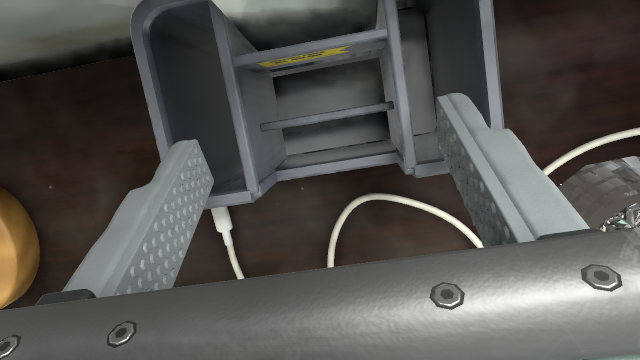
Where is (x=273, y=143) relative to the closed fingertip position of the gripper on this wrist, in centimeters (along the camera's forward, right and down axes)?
(6.9, -2.4, -0.5)

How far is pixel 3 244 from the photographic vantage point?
0.859ft

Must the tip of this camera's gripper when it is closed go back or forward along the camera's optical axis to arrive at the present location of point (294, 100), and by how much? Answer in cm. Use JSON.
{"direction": "forward", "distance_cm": 9.4}

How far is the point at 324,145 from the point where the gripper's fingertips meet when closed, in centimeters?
9.8

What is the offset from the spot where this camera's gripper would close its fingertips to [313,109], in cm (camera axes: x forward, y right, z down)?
(9.4, -0.3, -2.8)

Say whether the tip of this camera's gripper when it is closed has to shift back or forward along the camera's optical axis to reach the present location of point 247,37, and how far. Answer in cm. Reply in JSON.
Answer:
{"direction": "forward", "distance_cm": 3.8}

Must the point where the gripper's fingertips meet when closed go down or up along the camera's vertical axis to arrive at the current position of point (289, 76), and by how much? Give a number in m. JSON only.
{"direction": "up", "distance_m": 0.048}

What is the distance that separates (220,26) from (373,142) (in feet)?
0.40

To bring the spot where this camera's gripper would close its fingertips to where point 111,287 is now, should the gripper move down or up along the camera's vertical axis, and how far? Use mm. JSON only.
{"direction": "down", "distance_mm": 39}

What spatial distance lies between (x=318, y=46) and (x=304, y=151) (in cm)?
9.8

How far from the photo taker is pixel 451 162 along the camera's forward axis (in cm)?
13.0

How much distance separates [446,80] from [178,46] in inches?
5.30

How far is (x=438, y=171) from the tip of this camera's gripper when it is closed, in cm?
5.1

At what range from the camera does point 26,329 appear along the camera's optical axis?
69mm

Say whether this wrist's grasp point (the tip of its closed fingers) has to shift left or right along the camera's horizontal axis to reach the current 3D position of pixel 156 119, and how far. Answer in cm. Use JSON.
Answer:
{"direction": "left", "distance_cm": 6.7}

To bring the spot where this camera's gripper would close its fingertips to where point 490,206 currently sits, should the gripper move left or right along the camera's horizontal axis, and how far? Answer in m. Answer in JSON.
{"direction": "right", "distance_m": 0.040}

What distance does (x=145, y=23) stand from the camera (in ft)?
0.54

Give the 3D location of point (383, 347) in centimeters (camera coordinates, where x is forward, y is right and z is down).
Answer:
(5.4, 0.8, 2.2)

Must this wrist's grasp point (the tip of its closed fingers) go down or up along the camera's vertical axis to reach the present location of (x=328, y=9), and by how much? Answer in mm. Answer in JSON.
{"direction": "up", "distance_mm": 57}

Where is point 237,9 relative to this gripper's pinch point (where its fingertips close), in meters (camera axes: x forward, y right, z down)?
(0.007, -0.031, -0.052)
